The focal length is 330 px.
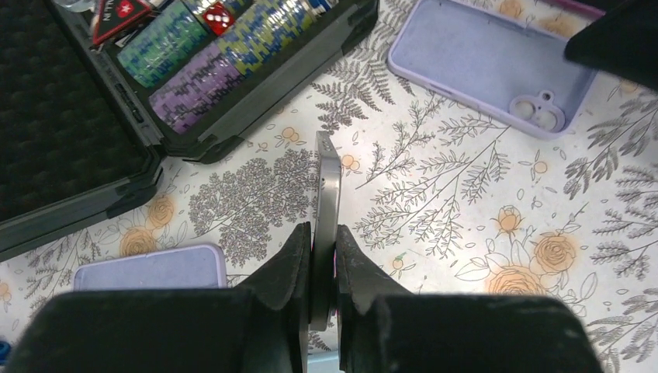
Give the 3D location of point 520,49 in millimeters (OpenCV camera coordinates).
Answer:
(153, -113, 266)

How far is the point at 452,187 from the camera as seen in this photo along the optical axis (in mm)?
264

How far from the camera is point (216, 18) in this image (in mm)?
247

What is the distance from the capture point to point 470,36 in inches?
10.85

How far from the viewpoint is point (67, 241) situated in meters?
0.327

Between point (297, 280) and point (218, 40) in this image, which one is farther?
point (218, 40)

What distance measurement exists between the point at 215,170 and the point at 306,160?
0.284ft

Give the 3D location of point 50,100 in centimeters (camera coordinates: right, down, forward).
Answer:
(-22.9, -7.3, 26.9)

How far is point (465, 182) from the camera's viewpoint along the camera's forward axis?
263 millimetres

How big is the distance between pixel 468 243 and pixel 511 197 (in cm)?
4.8

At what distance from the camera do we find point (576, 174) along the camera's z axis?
0.248 m

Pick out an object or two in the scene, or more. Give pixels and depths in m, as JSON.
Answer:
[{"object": "black chip case", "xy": [233, 129], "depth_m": 0.272}, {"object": "phone", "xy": [327, 183], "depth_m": 0.112}]

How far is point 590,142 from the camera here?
0.249 metres

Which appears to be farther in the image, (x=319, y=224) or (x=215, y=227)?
(x=215, y=227)

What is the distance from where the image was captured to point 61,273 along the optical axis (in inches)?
12.74

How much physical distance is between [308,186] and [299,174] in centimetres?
1.4

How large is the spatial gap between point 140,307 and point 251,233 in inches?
10.39

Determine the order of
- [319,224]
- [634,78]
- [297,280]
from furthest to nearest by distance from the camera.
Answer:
[634,78] → [319,224] → [297,280]
